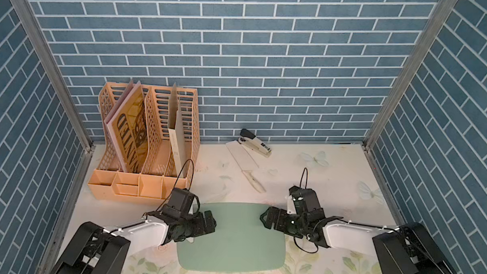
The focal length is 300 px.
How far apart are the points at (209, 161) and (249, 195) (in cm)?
21.5
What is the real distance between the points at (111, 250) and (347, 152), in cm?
104.8
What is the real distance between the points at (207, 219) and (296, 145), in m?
0.61
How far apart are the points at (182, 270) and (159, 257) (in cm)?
8.8
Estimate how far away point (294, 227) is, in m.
0.83
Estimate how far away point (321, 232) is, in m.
0.70
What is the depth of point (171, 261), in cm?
90.9
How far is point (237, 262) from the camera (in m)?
0.91
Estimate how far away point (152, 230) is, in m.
0.62
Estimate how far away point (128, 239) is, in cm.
52.5
